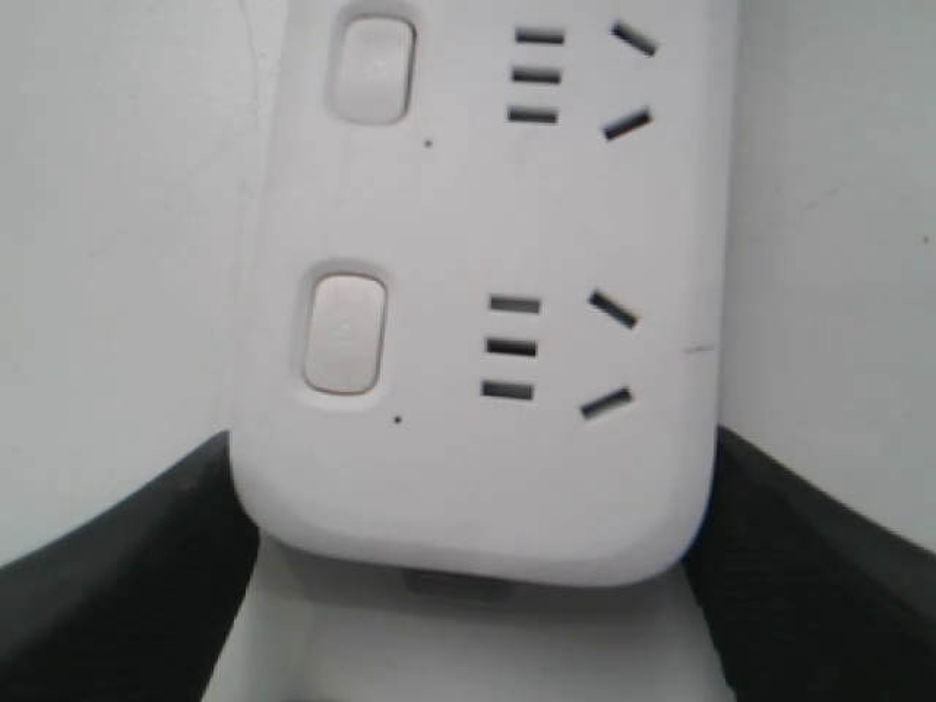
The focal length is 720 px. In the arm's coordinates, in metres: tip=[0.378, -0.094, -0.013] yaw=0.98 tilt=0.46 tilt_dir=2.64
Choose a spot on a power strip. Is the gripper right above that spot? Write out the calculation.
Power strip: at (483, 483)
Spot straight below the gripper: (475, 510)
Offset right in the picture ~ 0.002 m
Offset up in the picture ~ 0.007 m
Picture right, in the arm's axes = (cos(yaw), sin(yaw)) = (cos(0.98), sin(0.98)) = (0.557, 0.830)
Picture up, in the arm's axes = (-sin(yaw), cos(yaw)) = (-0.830, 0.557)
Move = offset right * picture right + offset up * picture up = 0.002 * (0.557, 0.830) + 0.007 * (-0.830, 0.557) = (-0.005, 0.006) m
Target = tip + move = (0.378, -0.094) + (-0.005, 0.006) = (0.373, -0.088) m
Distance to move = sqrt((-0.005)**2 + 0.006**2) = 0.008 m
Lined up (within 0.02 m)? 0.008 < 0.02, so yes
